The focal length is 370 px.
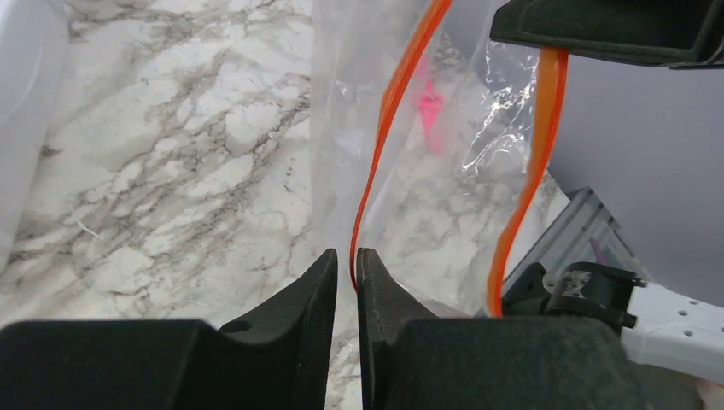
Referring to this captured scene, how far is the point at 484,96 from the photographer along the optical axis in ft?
1.96

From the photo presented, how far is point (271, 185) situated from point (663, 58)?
0.33 meters

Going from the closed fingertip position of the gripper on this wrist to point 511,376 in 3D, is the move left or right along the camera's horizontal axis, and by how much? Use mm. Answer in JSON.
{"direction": "right", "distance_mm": 19}

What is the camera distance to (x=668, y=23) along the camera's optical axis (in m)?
0.15

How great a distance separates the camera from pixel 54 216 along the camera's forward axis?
30.0 centimetres

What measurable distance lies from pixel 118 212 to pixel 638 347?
46.9cm

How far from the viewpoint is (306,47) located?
474 millimetres

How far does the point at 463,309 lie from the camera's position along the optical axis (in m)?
0.44

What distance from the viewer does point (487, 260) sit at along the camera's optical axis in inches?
19.08

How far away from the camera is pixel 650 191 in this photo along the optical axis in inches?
22.10

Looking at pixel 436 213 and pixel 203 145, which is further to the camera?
pixel 436 213

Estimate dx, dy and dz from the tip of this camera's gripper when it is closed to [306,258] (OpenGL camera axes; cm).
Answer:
(-5.4, -3.2, -23.2)

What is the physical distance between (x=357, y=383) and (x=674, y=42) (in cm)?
34.6

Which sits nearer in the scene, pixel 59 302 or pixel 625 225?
pixel 59 302

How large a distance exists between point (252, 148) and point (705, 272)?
684 mm

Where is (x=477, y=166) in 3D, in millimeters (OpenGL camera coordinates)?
(163, 63, -537)

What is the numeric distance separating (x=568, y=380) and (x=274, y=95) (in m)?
0.44

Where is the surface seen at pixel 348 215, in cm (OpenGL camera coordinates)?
(-1.9, -0.7, -41.9)

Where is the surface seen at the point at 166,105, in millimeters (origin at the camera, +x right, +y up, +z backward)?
(-201, 105, -370)

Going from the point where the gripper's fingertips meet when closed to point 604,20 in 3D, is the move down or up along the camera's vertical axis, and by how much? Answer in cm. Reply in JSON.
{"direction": "up", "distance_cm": 9.9}

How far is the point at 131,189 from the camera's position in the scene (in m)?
0.33

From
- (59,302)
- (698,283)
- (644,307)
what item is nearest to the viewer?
(59,302)

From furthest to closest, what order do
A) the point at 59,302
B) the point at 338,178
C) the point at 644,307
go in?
the point at 338,178
the point at 644,307
the point at 59,302

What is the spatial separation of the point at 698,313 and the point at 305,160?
0.39 m

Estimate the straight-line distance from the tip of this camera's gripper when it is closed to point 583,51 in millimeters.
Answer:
138

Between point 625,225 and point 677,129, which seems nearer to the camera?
point 677,129

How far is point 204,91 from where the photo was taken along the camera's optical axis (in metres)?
0.39
